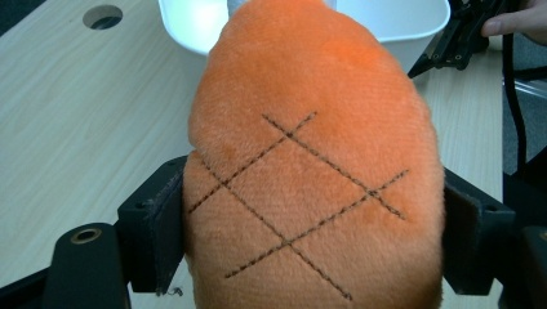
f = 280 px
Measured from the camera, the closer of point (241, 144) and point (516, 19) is point (241, 144).
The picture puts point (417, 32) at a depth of twenty-one centimetres.
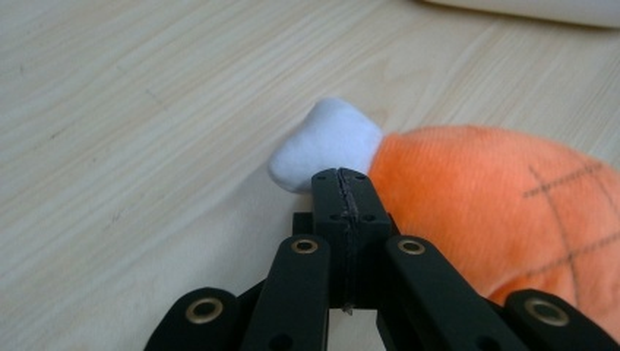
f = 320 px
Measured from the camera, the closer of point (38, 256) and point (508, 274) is point (508, 274).
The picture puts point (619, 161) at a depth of sixteen centimetres.
